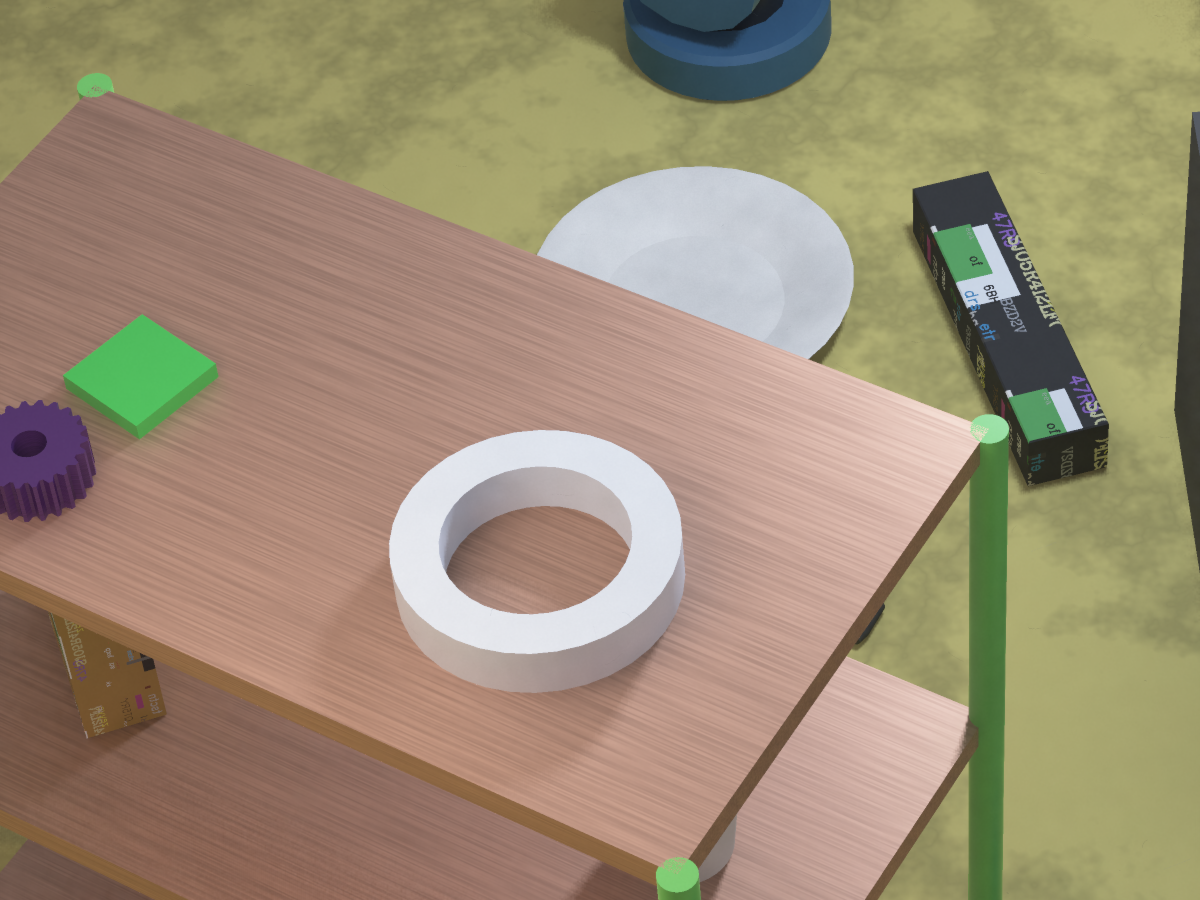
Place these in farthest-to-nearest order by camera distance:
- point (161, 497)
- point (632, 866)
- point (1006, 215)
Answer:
point (1006, 215), point (161, 497), point (632, 866)

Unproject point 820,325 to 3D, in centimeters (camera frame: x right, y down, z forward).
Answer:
(12.1, -6.8, 214.0)

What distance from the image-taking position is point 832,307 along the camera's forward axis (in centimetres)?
214.7

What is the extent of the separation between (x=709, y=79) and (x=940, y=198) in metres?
0.178

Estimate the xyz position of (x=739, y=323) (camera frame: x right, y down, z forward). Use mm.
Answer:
(77, -70, 2163)

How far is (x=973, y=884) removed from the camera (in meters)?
1.807

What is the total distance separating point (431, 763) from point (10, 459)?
228mm

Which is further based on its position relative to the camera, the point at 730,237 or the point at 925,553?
the point at 730,237

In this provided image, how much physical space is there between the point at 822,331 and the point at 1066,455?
0.521ft

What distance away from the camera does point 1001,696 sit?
170.3 centimetres

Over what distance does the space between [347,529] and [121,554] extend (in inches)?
3.59

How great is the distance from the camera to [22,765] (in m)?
1.739

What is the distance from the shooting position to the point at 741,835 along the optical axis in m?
1.686

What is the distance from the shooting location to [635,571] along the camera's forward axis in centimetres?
151.2

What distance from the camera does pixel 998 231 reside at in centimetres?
215.2

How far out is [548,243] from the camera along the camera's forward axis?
7.189 feet

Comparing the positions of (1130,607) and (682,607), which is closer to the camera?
(682,607)
